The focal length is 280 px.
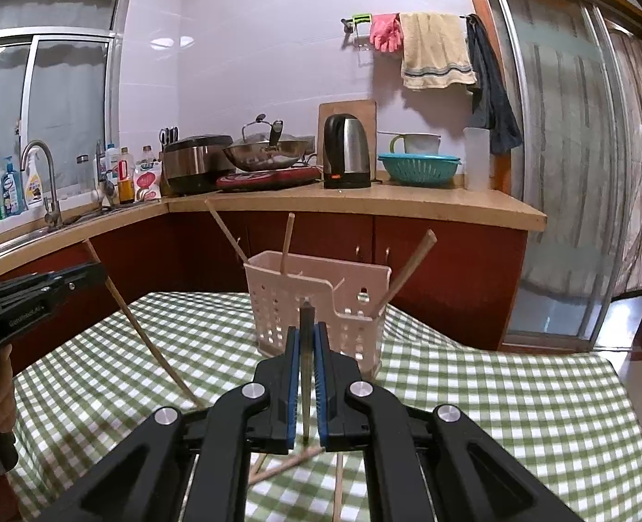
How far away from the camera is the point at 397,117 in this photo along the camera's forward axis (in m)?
1.028

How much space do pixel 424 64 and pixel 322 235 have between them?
2.664 feet

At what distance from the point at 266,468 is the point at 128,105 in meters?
1.690

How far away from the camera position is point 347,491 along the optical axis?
0.198m

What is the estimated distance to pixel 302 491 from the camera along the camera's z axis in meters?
0.199

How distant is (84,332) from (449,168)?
3.526ft

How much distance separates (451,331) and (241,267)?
63.3 cm

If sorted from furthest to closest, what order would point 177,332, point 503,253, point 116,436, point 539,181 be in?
point 539,181, point 503,253, point 177,332, point 116,436

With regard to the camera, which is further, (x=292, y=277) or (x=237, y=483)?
(x=292, y=277)

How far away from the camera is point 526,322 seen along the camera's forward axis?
126.6 cm

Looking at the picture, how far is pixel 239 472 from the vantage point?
1.79 inches

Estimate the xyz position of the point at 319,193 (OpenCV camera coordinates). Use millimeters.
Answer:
(-2, -178, 731)

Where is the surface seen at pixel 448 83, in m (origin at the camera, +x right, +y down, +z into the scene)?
(0.479, -0.650, 0.812)

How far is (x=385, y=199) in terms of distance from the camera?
603mm

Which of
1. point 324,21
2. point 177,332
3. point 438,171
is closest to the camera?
point 177,332

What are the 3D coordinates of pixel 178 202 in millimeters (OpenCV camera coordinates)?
(-485, -203, 866)

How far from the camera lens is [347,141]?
0.762 meters

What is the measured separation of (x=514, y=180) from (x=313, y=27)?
3.757 ft

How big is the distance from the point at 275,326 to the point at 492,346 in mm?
585

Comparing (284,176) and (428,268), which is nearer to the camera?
(428,268)

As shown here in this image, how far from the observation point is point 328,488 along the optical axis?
0.203 m

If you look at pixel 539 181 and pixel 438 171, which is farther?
pixel 539 181

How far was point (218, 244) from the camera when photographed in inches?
33.81
